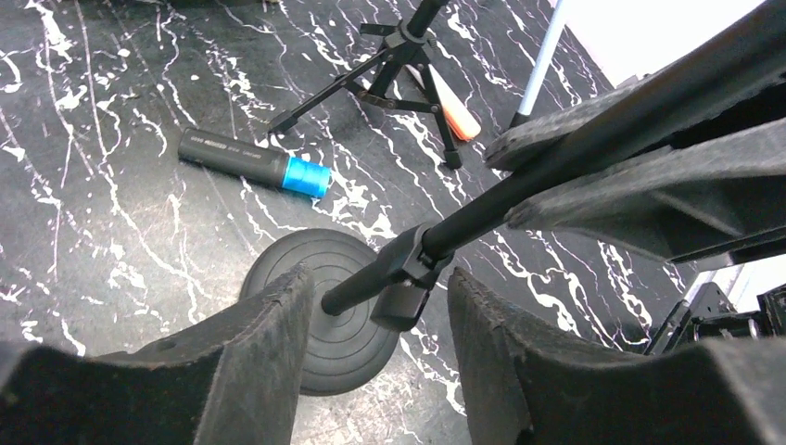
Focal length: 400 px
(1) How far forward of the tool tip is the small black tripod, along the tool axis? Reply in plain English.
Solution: The approach depth from the fingertips to the small black tripod is about 21.1 centimetres.
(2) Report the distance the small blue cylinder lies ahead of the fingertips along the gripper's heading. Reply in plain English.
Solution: In the pointing direction, the distance still to close between the jaws and the small blue cylinder is 13.5 centimetres.
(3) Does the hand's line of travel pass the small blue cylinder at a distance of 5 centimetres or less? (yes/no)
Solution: no
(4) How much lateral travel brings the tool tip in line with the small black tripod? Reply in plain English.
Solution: The lateral move that lines the hand up with the small black tripod is 1.5 centimetres right.
